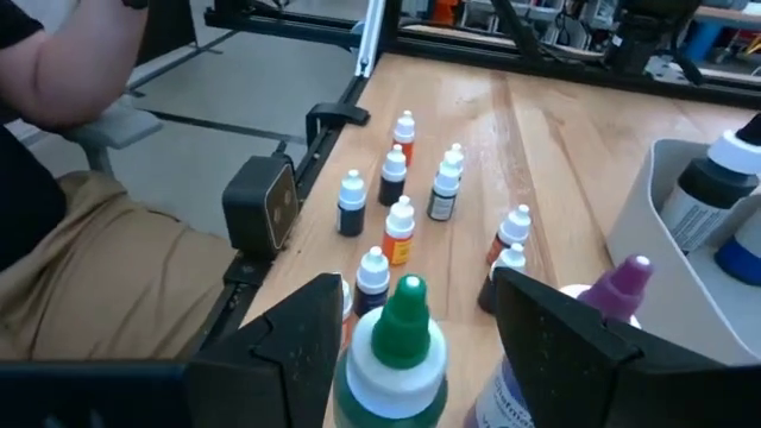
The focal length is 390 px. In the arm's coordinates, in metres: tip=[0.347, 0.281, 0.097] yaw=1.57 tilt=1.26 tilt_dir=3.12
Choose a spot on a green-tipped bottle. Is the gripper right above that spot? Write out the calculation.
Green-tipped bottle: at (389, 382)
Spot straight below the gripper: below the picture
Error right in the picture ≈ -0.009 m
Error up in the picture ≈ -0.025 m, ignoring height (the point only appears above the landing spot because of the viewpoint)
Picture right, in the arm's axes = (cos(yaw), sin(yaw)) = (cos(1.57), sin(1.57)) = (0.001, 1.000)
Picture up, in the arm's axes = (-sin(yaw), cos(yaw)) = (-1.000, 0.001)
Move = error right × picture right + error up × picture up = -0.009 × (0.001, 1.000) + (-0.025) × (-1.000, 0.001) = (0.025, -0.009) m
Target = tip + move = (0.347, 0.281) + (0.025, -0.009) = (0.372, 0.272) m
Distance to move = √(0.025² + (-0.009)²) = 0.027 m
Lined up (within 0.02 m)? 0.027 ≥ 0.02, so no
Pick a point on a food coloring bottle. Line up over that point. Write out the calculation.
Food coloring bottle: at (400, 220)
Spot straight below the gripper: below the picture
Error right in the picture ≈ 0.003 m
Error up in the picture ≈ 0.107 m
Picture right, in the arm's axes = (cos(yaw), sin(yaw)) = (cos(1.57), sin(1.57)) = (0.001, 1.000)
Picture up, in the arm's axes = (-sin(yaw), cos(yaw)) = (-1.000, 0.001)
Move = error right × picture right + error up × picture up = 0.003 × (0.001, 1.000) + 0.107 × (-1.000, 0.001) = (-0.107, 0.003) m
Target = tip + move = (0.347, 0.281) + (-0.107, 0.003) = (0.240, 0.284) m
Distance to move = √((-0.107)² + 0.003²) = 0.107 m
Lined up already (within 0.02 m)? 0.107 ≥ 0.02, so no
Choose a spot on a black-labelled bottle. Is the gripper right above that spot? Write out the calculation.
Black-labelled bottle: at (395, 165)
Spot straight below the gripper: below the picture
Error right in the picture ≈ 0.002 m
Error up in the picture ≈ 0.167 m
Picture right, in the arm's axes = (cos(yaw), sin(yaw)) = (cos(1.57), sin(1.57)) = (0.001, 1.000)
Picture up, in the arm's axes = (-sin(yaw), cos(yaw)) = (-1.000, 0.001)
Move = error right × picture right + error up × picture up = 0.002 × (0.001, 1.000) + 0.167 × (-1.000, 0.001) = (-0.167, 0.002) m
Target = tip + move = (0.347, 0.281) + (-0.167, 0.002) = (0.180, 0.283) m
Distance to move = √((-0.167)² + 0.002²) = 0.167 m
Lined up (within 0.02 m)? 0.167 ≥ 0.02, so no
